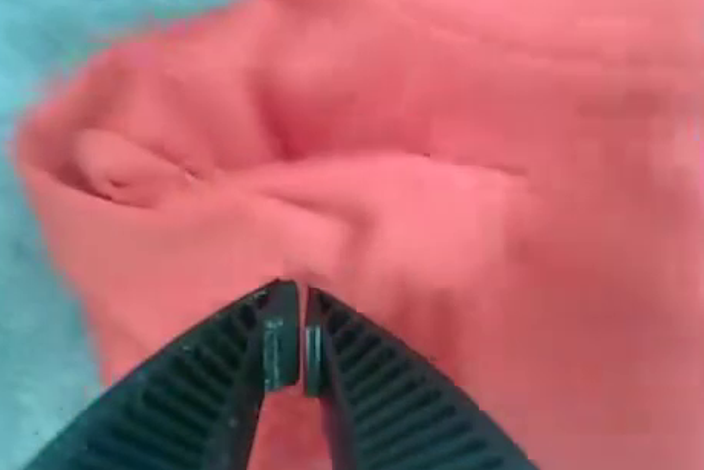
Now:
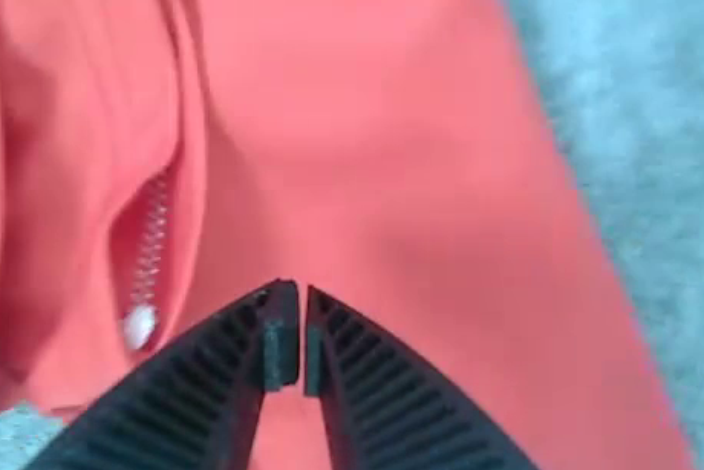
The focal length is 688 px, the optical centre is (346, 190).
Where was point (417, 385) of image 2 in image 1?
on the gripper
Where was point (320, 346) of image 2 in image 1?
on the gripper
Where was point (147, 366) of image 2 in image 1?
on the gripper
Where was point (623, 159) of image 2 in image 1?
out of view
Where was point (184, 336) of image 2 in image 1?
on the gripper
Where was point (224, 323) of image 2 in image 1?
on the gripper
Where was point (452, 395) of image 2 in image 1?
on the gripper
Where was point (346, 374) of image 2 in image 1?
on the gripper
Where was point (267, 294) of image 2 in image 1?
on the gripper
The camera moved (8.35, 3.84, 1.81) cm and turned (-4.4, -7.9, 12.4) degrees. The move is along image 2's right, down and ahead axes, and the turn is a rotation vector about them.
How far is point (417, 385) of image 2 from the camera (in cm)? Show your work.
In image 1: it moves with the camera, so can't triangulate
Depth ~ 10.3 cm
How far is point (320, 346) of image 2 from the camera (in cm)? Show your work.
In image 1: it moves with the camera, so can't triangulate
Depth ~ 11.6 cm
